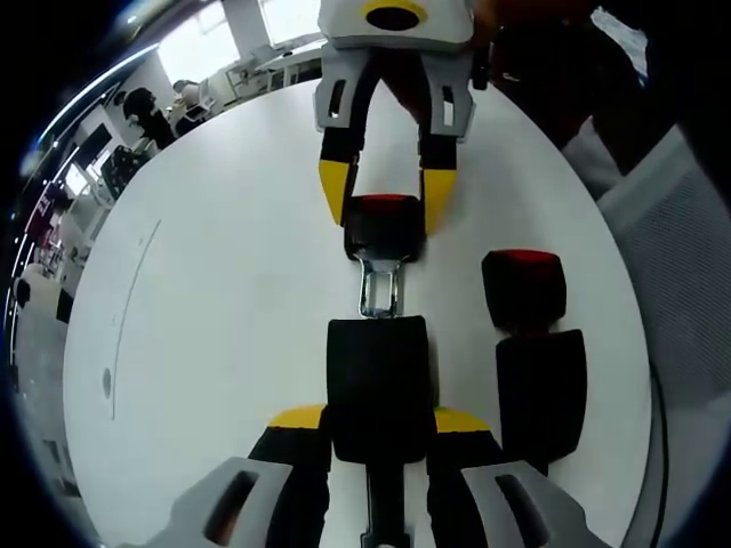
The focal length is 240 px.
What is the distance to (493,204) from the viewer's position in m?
0.174

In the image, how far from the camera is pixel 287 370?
14.0 cm

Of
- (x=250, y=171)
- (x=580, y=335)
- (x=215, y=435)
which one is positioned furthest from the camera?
(x=250, y=171)

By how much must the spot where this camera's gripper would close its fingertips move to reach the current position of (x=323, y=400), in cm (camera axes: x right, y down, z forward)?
(-3.5, 0.5, 1.5)

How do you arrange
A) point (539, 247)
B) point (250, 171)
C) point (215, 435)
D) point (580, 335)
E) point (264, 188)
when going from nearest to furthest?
point (580, 335)
point (215, 435)
point (539, 247)
point (264, 188)
point (250, 171)

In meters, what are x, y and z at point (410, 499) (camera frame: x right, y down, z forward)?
(0.019, 0.120, 0.101)

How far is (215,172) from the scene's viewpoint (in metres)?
0.258

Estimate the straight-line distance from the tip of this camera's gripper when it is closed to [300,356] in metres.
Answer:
0.061

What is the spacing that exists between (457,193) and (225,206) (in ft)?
0.776

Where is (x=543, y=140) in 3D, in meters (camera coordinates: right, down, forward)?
(0.219, -0.199, 0.216)

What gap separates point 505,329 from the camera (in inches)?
5.30

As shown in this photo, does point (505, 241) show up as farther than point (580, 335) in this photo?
Yes

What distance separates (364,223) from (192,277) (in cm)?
17.5

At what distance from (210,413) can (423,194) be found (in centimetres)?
21.5

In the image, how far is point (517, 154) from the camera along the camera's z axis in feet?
0.664

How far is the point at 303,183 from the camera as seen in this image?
0.687 ft

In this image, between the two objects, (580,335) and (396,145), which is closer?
(580,335)

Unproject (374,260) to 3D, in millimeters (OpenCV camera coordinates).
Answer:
(-2, -19, 149)

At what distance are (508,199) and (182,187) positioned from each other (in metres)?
0.446

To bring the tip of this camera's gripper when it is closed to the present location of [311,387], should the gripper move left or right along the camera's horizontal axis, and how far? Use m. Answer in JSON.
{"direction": "left", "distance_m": 0.043}

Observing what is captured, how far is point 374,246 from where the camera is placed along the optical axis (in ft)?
0.484

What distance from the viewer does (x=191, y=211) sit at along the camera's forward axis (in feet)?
0.749

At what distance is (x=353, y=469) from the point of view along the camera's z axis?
112 millimetres

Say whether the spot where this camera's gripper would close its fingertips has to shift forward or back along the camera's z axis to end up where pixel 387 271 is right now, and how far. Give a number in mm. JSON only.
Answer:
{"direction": "forward", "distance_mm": 34}

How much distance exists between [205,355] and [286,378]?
0.255ft

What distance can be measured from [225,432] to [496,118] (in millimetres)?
451

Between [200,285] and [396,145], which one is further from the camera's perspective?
[396,145]
